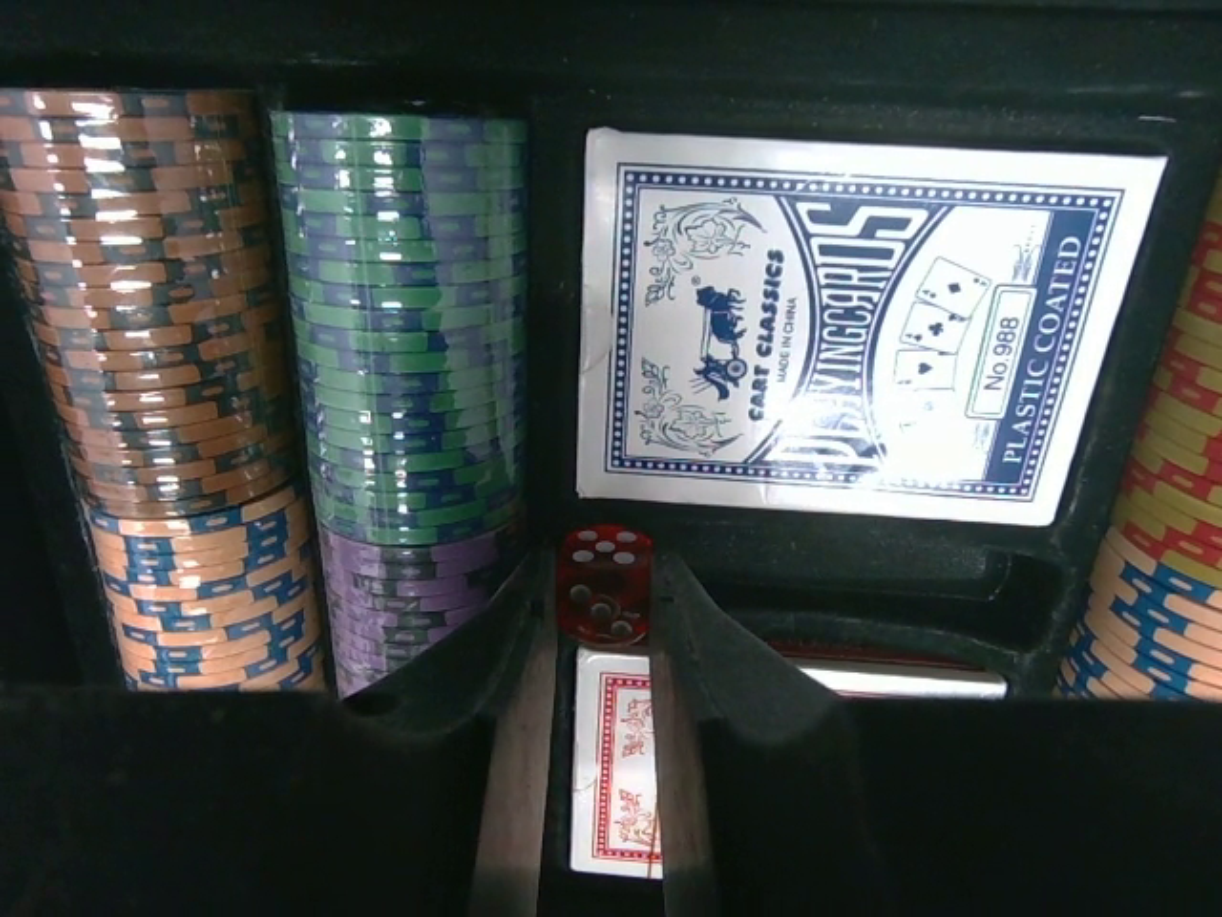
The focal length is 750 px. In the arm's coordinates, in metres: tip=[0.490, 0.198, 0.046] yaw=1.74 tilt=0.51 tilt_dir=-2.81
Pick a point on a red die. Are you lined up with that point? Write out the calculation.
Red die: at (604, 564)
Spot straight below the gripper: (604, 565)
Error right in the picture ≈ 0.001 m
Error up in the picture ≈ 0.004 m
Picture right, in the arm's axes = (cos(yaw), sin(yaw)) = (cos(1.74), sin(1.74)) = (-0.168, 0.986)
Picture up, in the arm's axes = (-sin(yaw), cos(yaw)) = (-0.986, -0.168)
Move = error right × picture right + error up × picture up = 0.001 × (-0.168, 0.986) + 0.004 × (-0.986, -0.168) = (-0.004, 0.000) m
New position = tip + move = (0.490, 0.198) + (-0.004, 0.000) = (0.486, 0.198) m
Length of the move = √((-0.004)² + 0.000²) = 0.004 m
Lined up (within 0.02 m)? 0.004 < 0.02, so yes
